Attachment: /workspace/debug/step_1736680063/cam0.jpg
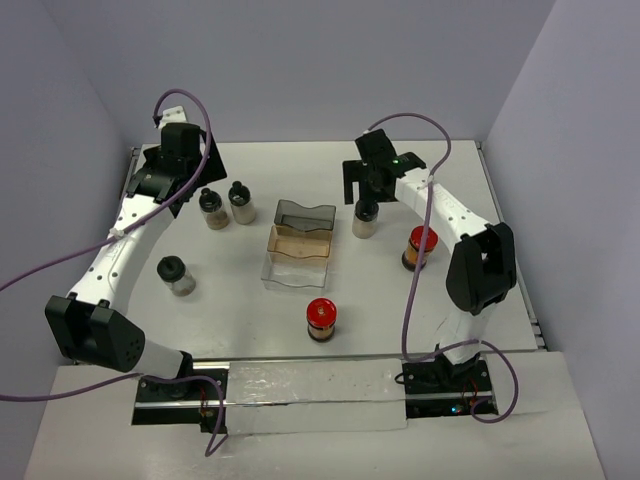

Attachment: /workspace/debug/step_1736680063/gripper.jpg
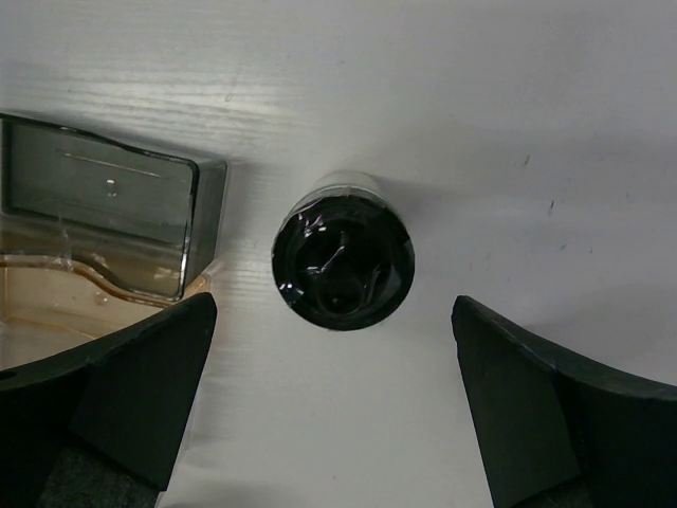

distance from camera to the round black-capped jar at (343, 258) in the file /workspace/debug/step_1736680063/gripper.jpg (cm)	16.8
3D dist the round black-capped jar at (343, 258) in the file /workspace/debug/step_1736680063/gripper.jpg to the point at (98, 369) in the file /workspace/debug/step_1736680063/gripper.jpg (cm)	9.9
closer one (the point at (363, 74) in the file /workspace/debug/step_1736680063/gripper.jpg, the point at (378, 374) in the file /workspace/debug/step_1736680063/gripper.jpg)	point at (363, 74) in the file /workspace/debug/step_1736680063/gripper.jpg
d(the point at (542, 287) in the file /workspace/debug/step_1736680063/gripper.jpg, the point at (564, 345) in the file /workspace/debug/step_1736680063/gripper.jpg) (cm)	5.1
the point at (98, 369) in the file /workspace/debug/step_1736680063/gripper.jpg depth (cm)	8.4
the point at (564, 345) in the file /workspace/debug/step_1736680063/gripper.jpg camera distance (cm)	30.4
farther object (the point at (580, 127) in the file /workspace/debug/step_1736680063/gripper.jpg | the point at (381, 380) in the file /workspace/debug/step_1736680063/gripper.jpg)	point at (381, 380) in the file /workspace/debug/step_1736680063/gripper.jpg
